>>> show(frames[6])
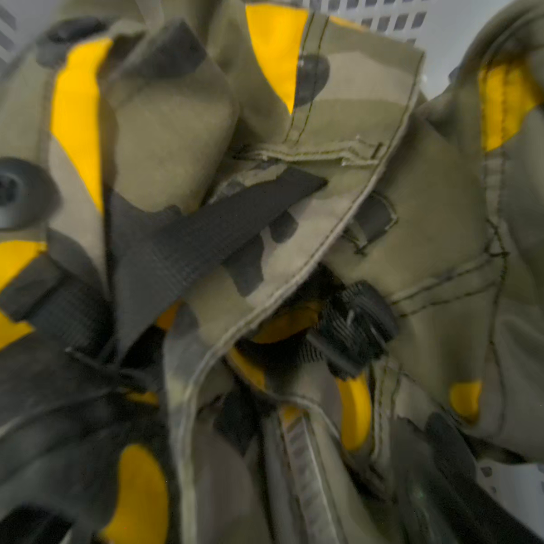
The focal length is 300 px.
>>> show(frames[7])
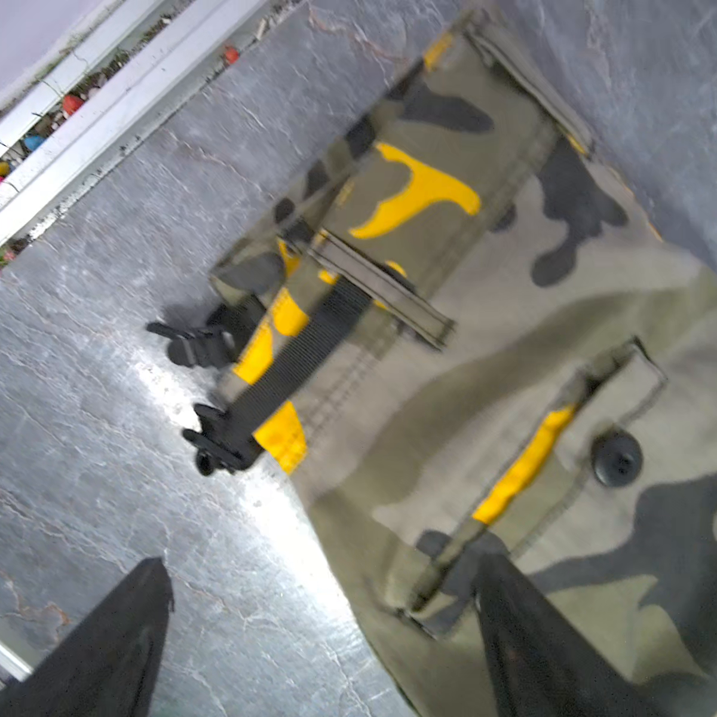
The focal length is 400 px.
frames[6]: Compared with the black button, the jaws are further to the right in the image.
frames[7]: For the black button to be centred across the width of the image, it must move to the left.
